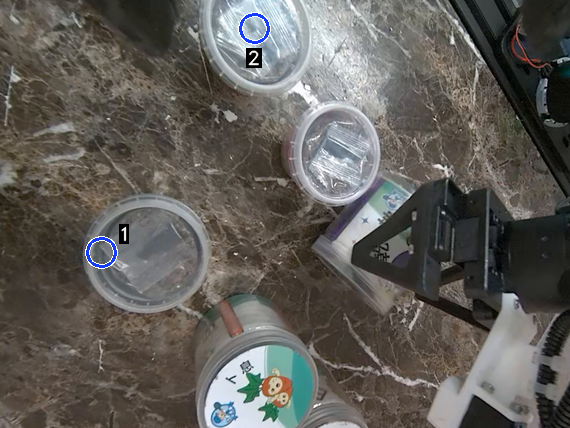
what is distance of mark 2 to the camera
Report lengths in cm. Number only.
23.8
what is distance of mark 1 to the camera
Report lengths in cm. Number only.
23.3
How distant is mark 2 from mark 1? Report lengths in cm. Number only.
15.6
